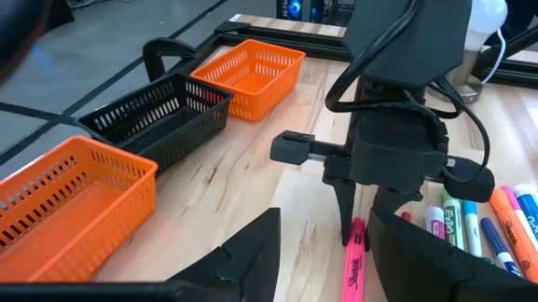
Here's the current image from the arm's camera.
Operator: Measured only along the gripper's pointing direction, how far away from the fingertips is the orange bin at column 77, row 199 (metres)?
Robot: 0.20 metres
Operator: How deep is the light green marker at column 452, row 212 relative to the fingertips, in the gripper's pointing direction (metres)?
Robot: 0.19 metres
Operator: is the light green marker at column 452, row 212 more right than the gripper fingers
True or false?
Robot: True
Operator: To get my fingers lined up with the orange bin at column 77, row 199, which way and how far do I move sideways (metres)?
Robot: 0.25 metres left
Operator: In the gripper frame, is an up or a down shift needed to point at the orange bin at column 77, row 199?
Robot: Down
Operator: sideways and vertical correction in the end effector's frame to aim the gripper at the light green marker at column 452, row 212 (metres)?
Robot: 0.15 metres right, then 0.09 metres down
